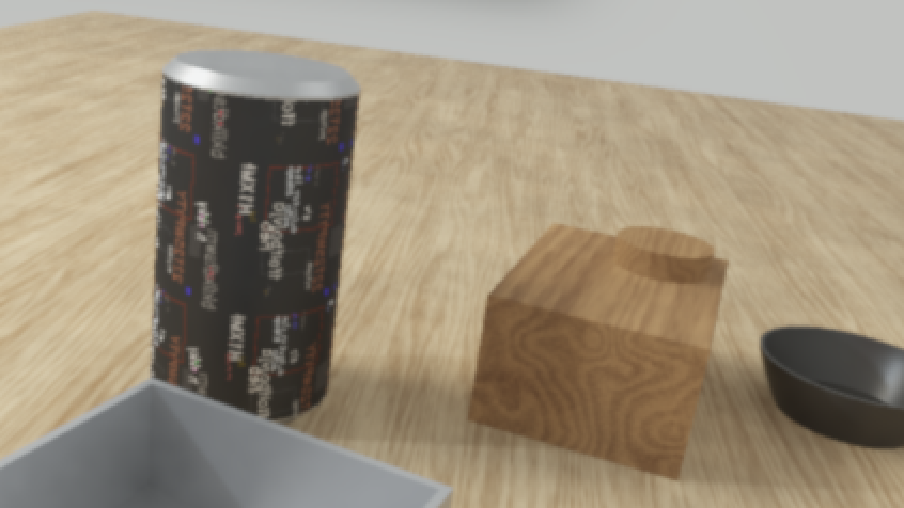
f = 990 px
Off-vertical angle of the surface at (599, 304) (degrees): 90
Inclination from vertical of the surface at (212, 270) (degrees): 0
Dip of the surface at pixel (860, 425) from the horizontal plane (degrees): 63
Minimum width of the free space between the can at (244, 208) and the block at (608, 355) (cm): 5.3
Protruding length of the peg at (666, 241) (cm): 1.1
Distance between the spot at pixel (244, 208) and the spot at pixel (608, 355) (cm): 13.4
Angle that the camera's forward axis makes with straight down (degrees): 72
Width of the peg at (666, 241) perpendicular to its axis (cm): 3.9
